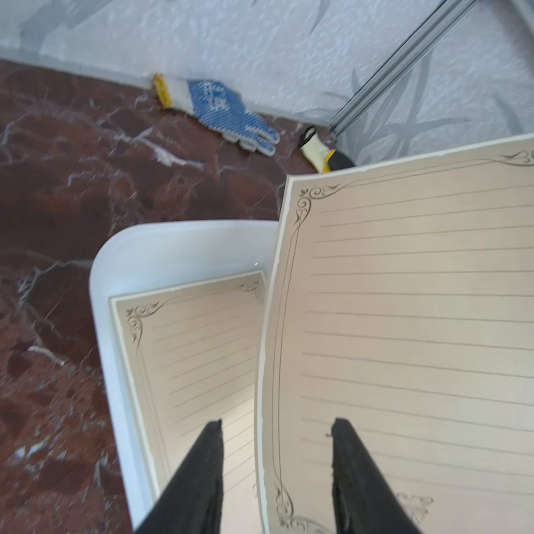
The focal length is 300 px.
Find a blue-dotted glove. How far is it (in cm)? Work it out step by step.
Position in the image: (204, 99)
Opposite edges: (155, 75), (279, 140)
Apparent size = √((279 − 155)² + (140 − 75)²) = 140 px
Physical size ≈ 21.1 cm
Distance from the camera = focal length × physical size ÷ apparent size = 300 × 21.1 ÷ 140 = 45.2 cm
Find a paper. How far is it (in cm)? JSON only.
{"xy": [456, 325], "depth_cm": 16.3}
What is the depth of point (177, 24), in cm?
39.1
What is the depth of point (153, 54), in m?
0.410
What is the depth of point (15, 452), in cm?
20.9
